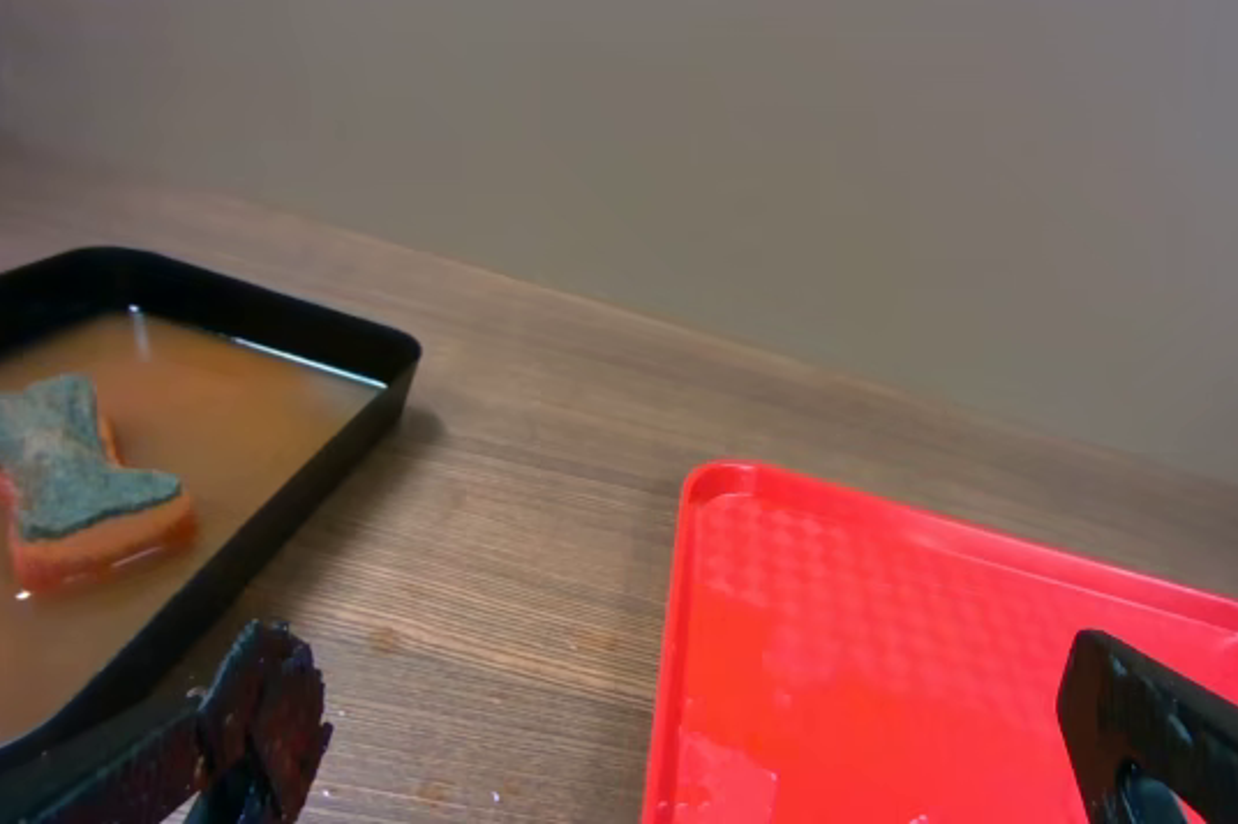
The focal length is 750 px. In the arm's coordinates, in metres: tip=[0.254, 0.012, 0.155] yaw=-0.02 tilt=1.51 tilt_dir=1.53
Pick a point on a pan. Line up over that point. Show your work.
Pan: pixel (296, 361)
Where the gripper would land: below the image
Gap right in the image ≈ -0.178 m
Gap up in the image ≈ 0.301 m
Image right, in the arm's axes = (cos(yaw), sin(yaw)) = (cos(-0.02), sin(-0.02)) = (1.000, -0.020)
Image up, in the arm's axes = (-sin(yaw), cos(yaw)) = (0.020, 1.000)
Move = gap right × image right + gap up × image up = -0.178 × (1.000, -0.020) + 0.301 × (0.020, 1.000) = (-0.172, 0.305) m
Goal = tip + move = (0.254, 0.012) + (-0.172, 0.305) = (0.082, 0.317) m
Distance to move = √((-0.172)² + 0.305²) = 0.350 m
Lined up to begin with (within 0.02 m)? 0.350 ≥ 0.02, so no
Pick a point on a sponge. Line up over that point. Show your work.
Sponge: pixel (63, 474)
Where the gripper would land: below the image
Gap right in the image ≈ -0.193 m
Gap up in the image ≈ 0.151 m
Image right, in the arm's axes = (cos(yaw), sin(yaw)) = (cos(-0.02), sin(-0.02)) = (1.000, -0.020)
Image up, in the arm's axes = (-sin(yaw), cos(yaw)) = (0.020, 1.000)
Move = gap right × image right + gap up × image up = -0.193 × (1.000, -0.020) + 0.151 × (0.020, 1.000) = (-0.190, 0.155) m
Goal = tip + move = (0.254, 0.012) + (-0.190, 0.155) = (0.064, 0.167) m
Distance to move = √((-0.190)² + 0.155²) = 0.245 m
Lined up to begin with (within 0.02 m)? 0.245 ≥ 0.02, so no
